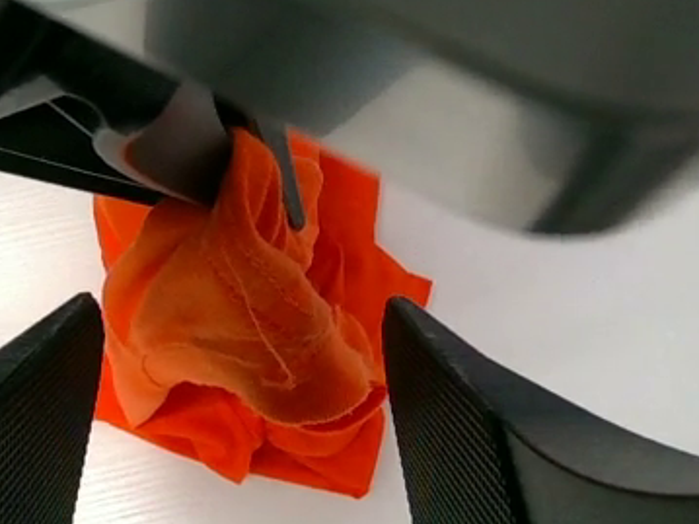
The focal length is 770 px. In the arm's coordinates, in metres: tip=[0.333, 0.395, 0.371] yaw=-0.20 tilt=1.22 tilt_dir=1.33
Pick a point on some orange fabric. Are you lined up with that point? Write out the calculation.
Orange fabric: at (242, 365)
Where the gripper would land, going straight down: (237, 311)
Offset right in the picture ≈ 0.002 m
Offset up in the picture ≈ -0.010 m
Picture right, in the arm's axes = (cos(yaw), sin(yaw)) = (cos(-0.20), sin(-0.20)) = (0.980, -0.199)
Picture up, in the arm's axes = (-sin(yaw), cos(yaw)) = (0.199, 0.980)
Move = offset right * picture right + offset up * picture up = 0.002 * (0.980, -0.199) + (-0.010) * (0.199, 0.980) = (0.000, -0.010) m
New position = tip + move = (0.333, 0.395) + (0.000, -0.010) = (0.333, 0.385) m
Distance to move = sqrt(0.000^2 + (-0.010)^2) = 0.010 m
Lined up (within 0.02 m)? 0.010 < 0.02, so yes
